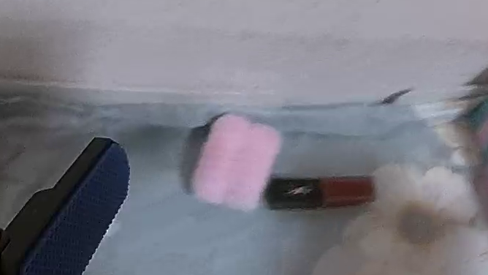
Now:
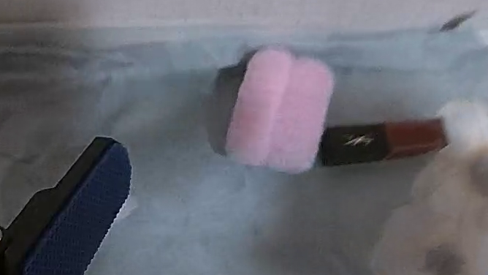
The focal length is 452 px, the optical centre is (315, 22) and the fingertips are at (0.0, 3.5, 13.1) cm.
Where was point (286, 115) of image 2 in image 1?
[241, 166]
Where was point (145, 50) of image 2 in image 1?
[132, 109]
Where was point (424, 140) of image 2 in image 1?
[355, 194]
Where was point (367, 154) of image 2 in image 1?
[305, 202]
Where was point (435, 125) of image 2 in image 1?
[366, 183]
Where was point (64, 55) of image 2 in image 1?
[69, 108]
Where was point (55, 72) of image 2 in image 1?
[61, 120]
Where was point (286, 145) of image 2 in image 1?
[240, 190]
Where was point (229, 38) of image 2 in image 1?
[199, 105]
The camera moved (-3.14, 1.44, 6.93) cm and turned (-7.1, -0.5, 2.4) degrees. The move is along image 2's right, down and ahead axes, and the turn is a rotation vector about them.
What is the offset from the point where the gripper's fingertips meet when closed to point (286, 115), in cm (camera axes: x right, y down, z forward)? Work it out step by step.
Same point in image 1: (241, 166)
Lens distortion: too large to triangulate
Depth by eye ≈ 25.0 cm
Right of the camera = (x - centre x) × depth / focal length = (286 - 315) × 25.0 / 452 = -1.6 cm
Down from the camera = (y - centre y) × depth / focal length = (115 - 22) × 25.0 / 452 = 5.1 cm
From the fingertips = (right, down, depth) - fingertips = (-1.6, 5.1, 25.0) - (0.0, 3.5, 13.1) = (-1.6, 1.6, 11.9) cm
Between the fingers? no
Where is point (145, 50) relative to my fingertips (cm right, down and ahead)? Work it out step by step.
Same point in image 1: (132, 109)
Lens distortion: too large to triangulate
Depth by eye ≈ 25.2 cm
Right of the camera ≈ -10.0 cm
Down from the camera ≈ 1.6 cm
From the fingertips = (right, down, depth) - fingertips = (-10.0, 1.6, 25.2) - (0.0, 3.5, 13.1) = (-10.0, -1.9, 12.1) cm
Between the fingers? no
